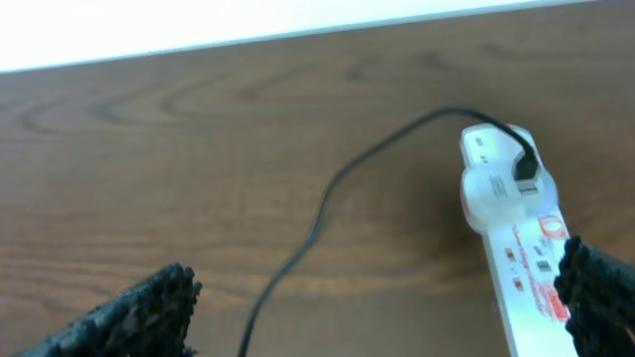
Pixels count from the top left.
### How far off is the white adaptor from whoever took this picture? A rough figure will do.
27 cm

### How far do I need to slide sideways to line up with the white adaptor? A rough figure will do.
11 cm right

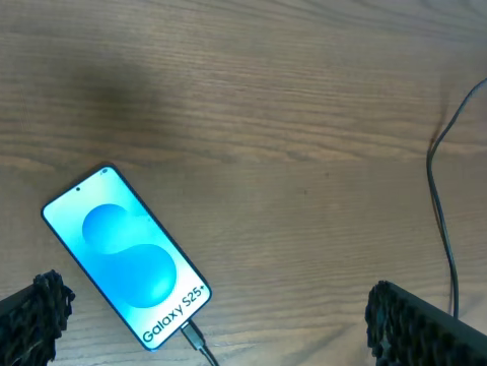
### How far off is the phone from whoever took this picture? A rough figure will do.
29 cm

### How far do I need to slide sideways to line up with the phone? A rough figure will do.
6 cm left

